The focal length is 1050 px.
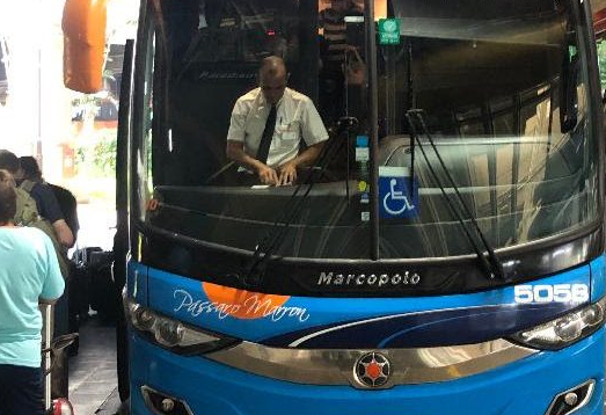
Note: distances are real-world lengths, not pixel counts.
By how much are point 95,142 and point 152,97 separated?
1846cm

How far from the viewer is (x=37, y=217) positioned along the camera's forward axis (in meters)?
6.84

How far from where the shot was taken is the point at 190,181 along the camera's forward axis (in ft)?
17.6

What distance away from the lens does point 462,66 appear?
5282 mm

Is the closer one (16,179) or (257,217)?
(257,217)

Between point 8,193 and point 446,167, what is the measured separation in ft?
6.73

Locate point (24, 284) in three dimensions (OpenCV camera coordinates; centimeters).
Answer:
(-119, 33, 469)

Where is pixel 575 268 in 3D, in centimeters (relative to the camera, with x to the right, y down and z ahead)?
(138, 31, 525)

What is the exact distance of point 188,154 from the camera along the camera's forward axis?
17.7ft

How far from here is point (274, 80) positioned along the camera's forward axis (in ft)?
17.6

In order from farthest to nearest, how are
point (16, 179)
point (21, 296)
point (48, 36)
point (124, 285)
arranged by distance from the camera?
point (48, 36)
point (16, 179)
point (124, 285)
point (21, 296)

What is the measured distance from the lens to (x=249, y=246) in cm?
514

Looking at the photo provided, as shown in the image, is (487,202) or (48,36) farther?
(48,36)

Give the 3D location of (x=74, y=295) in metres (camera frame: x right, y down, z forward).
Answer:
(-2.09, 0.80, 9.94)

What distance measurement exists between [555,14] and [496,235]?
4.05 ft

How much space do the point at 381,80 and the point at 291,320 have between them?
1.27 m

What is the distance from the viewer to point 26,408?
4.74m

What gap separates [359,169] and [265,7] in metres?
0.99

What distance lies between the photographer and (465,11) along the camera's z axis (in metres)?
5.33

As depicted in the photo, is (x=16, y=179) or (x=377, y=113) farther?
(x=16, y=179)

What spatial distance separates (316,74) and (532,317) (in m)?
1.62

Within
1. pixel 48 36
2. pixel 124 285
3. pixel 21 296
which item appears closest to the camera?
pixel 21 296

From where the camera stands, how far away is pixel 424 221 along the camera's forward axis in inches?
202
